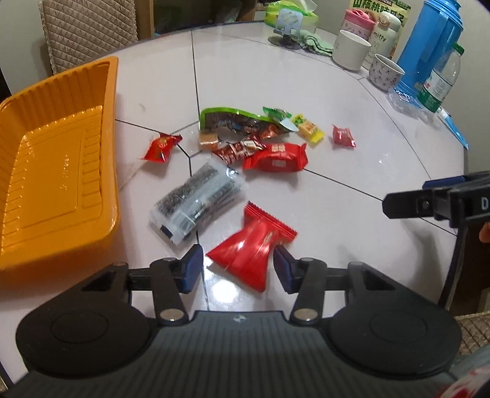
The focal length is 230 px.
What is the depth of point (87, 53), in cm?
70.0
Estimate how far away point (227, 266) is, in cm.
15.6
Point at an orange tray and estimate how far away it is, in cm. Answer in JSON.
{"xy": [60, 208], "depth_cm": 18.6}
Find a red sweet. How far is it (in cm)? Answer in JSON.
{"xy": [242, 254], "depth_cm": 15.7}
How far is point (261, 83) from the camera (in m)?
0.35
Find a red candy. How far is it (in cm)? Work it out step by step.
Location: (290, 158)
Edges: (248, 157), (307, 157)
Span in pixels = 307 - 248 = 59 px
Physical span ~ 6.1 cm
Distance = focal length * physical span / span in pixels = 230 * 6.1 / 59 = 23.8 cm
